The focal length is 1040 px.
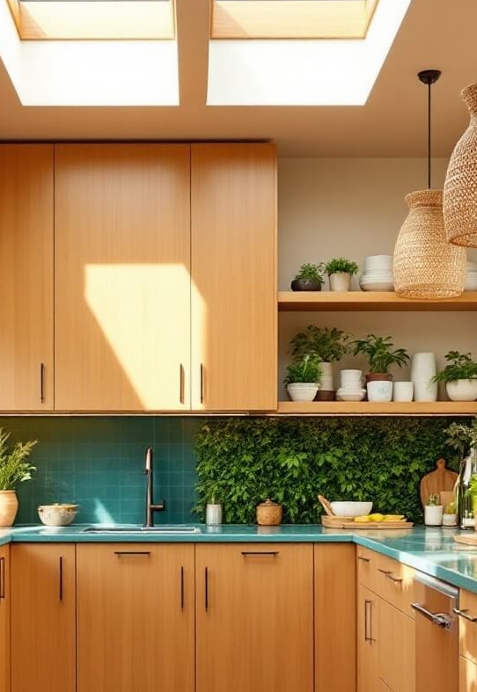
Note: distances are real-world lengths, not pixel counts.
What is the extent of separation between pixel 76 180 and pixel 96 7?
0.76 metres

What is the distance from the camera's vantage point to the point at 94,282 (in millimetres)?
4489

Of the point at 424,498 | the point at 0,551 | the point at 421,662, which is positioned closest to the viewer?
the point at 421,662

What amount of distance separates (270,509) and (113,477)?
743 millimetres

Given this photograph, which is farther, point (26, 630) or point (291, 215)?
point (291, 215)

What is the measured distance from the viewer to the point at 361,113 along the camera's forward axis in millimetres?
4308

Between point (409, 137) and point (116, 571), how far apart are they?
224cm

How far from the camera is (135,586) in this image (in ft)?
13.4

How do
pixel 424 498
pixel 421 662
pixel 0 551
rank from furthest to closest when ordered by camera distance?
1. pixel 424 498
2. pixel 0 551
3. pixel 421 662

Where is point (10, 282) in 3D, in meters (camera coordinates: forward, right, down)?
(4.48, -0.98, -0.27)

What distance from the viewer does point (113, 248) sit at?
4.52 meters

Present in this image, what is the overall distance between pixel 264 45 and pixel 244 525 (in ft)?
6.62

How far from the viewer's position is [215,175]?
457 cm

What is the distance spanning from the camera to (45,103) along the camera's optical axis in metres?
4.11

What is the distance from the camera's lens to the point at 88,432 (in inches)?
188

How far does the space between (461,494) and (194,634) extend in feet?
4.14

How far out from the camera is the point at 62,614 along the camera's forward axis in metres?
4.05

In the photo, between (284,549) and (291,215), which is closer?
(284,549)

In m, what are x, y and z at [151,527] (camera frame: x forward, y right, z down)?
(4.65, -0.39, 0.82)

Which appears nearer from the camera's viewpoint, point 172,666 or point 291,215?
point 172,666

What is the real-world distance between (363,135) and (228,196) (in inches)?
24.9

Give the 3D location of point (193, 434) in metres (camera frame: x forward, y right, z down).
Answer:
(4.81, -0.21, 0.41)

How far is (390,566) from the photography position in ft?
11.2
